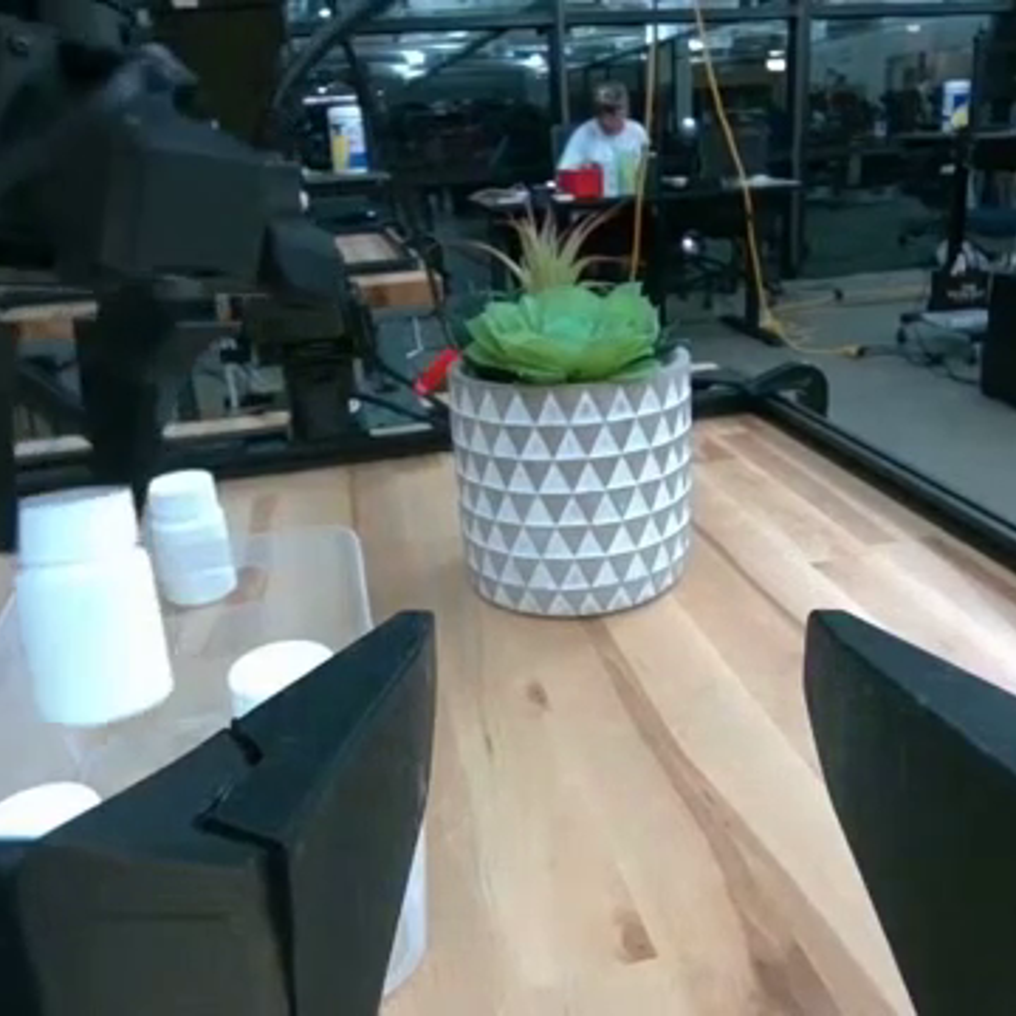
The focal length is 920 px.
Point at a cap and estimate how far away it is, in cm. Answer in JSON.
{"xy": [80, 523], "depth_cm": 27.7}
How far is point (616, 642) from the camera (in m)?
0.46
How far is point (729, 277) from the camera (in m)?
4.64
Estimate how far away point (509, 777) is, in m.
0.37
